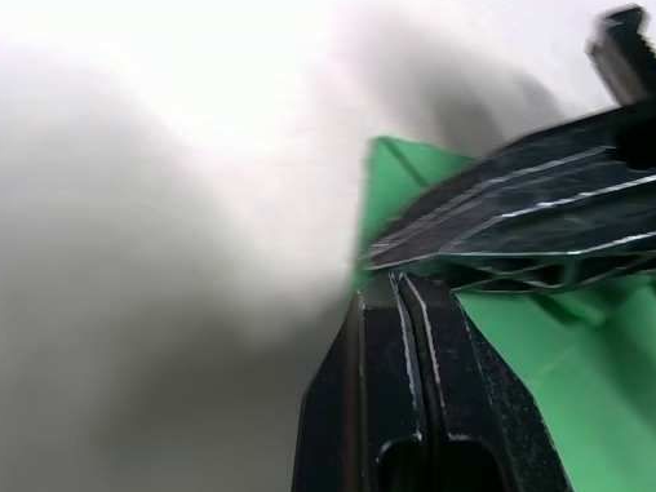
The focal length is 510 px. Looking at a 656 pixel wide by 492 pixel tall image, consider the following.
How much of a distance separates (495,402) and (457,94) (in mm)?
114

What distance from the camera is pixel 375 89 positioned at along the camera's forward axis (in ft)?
0.472

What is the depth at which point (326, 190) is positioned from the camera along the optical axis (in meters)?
0.119

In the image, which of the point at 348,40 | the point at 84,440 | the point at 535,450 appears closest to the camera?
the point at 535,450

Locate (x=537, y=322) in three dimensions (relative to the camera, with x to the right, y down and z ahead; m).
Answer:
(0.047, 0.017, 0.110)

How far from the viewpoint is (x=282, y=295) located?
0.103 meters

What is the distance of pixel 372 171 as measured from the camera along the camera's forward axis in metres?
0.125

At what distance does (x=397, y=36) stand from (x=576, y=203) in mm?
94

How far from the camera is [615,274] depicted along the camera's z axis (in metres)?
0.097

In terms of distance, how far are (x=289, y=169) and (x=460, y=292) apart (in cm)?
4.8

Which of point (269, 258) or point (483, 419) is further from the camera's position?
point (269, 258)

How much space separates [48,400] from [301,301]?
0.152 feet

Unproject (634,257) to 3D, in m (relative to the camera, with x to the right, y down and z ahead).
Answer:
(0.059, 0.002, 0.094)

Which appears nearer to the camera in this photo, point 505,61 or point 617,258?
point 617,258

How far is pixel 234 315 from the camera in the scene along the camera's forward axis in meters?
0.098

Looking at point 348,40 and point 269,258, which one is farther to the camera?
point 348,40

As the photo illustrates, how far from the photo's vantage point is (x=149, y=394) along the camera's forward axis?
86mm

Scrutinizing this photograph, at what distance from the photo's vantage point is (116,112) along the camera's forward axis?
116mm

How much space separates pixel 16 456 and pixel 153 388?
0.070 feet

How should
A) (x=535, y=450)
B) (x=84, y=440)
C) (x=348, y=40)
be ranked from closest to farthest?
(x=535, y=450) < (x=84, y=440) < (x=348, y=40)

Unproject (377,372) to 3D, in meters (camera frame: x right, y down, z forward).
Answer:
(0.006, 0.016, 0.065)

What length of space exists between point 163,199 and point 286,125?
3.6 centimetres

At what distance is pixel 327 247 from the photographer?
110 mm
